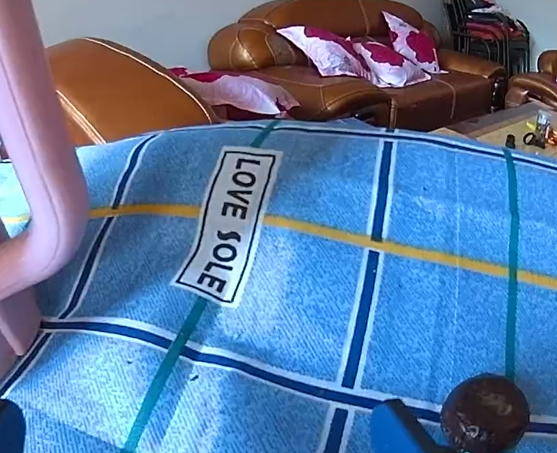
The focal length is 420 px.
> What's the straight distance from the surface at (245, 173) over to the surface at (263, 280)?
0.2 ft.
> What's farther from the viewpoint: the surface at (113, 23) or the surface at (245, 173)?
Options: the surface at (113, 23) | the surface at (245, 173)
the surface at (113, 23)
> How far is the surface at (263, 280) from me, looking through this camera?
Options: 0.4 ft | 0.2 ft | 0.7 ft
0.7 ft
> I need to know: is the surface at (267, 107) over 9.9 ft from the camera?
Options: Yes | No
No
